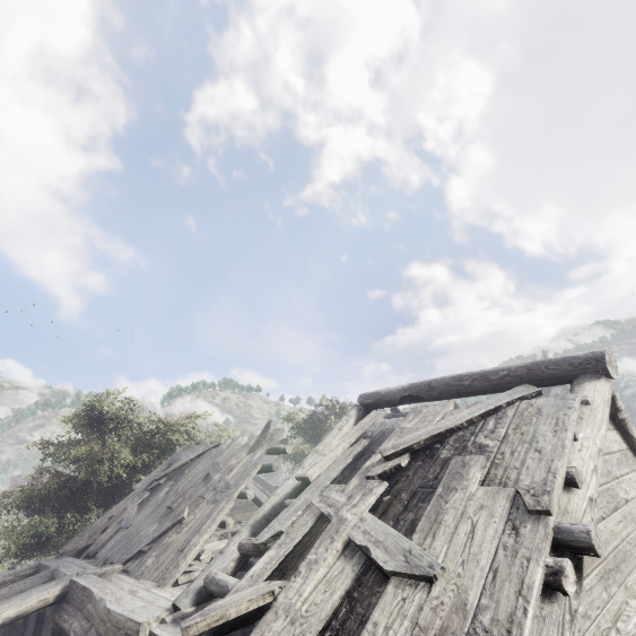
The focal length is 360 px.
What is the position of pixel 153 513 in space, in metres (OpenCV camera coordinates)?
(-4.68, 5.59, 10.23)

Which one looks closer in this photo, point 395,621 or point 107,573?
point 395,621

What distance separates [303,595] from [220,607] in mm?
880

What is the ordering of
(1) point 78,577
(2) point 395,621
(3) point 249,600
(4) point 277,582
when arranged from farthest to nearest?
(1) point 78,577
(4) point 277,582
(3) point 249,600
(2) point 395,621

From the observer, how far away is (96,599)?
6354 mm

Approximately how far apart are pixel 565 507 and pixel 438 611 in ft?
5.13

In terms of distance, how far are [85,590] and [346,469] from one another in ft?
18.9

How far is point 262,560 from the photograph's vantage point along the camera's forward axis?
4.44 metres

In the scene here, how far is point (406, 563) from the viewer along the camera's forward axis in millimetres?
3289

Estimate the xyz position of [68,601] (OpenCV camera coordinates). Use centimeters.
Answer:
(-509, 581, 734)

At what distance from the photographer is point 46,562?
10478 millimetres

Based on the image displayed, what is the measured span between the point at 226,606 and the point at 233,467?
646 cm

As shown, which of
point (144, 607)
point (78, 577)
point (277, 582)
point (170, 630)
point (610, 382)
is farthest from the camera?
point (78, 577)

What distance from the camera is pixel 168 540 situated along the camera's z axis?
824 cm

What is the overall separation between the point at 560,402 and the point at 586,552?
2.27 metres

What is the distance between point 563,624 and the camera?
2.57m

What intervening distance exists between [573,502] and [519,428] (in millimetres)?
1312

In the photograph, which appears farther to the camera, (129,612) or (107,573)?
(107,573)

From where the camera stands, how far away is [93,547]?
34.8 feet

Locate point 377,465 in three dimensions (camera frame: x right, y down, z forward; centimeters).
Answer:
(85, 213, 518)

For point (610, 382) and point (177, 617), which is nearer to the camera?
point (177, 617)

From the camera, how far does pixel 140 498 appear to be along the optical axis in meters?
11.8

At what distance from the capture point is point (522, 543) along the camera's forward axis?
3043 millimetres
